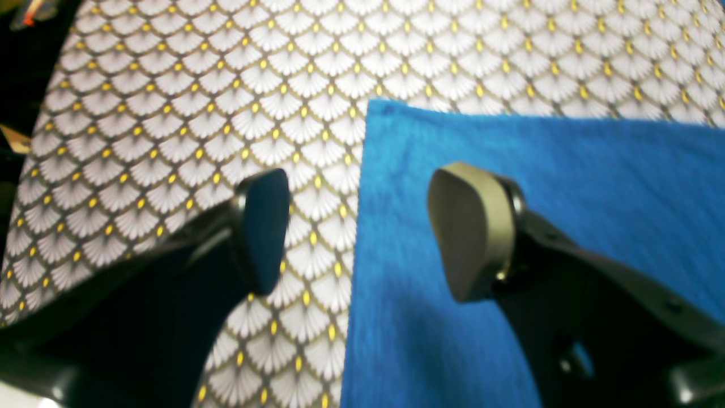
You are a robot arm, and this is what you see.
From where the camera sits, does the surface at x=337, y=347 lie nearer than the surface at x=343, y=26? Yes
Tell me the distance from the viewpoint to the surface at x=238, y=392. Approx. 7.6 inches
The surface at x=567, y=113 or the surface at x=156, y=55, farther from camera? The surface at x=156, y=55
